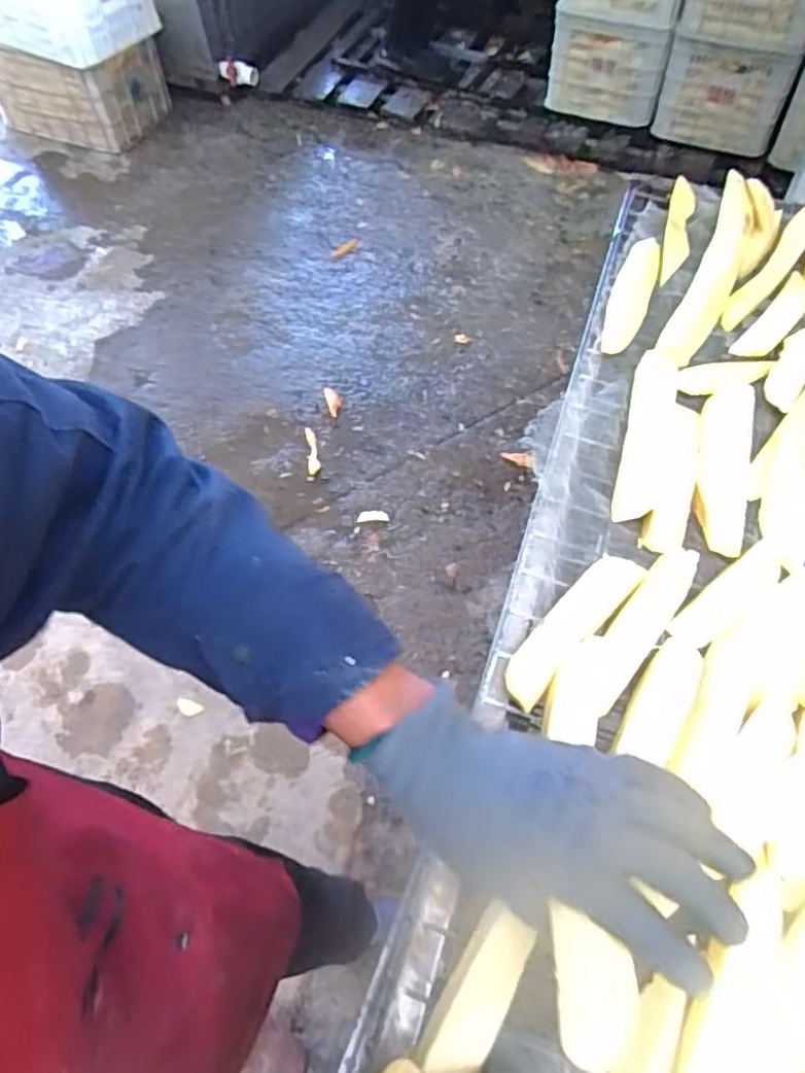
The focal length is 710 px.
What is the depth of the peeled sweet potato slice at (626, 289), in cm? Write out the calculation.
Endpoints: (648, 238), (611, 355)
Real span ≈ 11.6 cm
Span in the image = √((648 − 611)² + (355 − 238)²) = 123 px
Depth = focal length × real span / span in the image = 710 × 11.6 / 123 = 67.0 cm
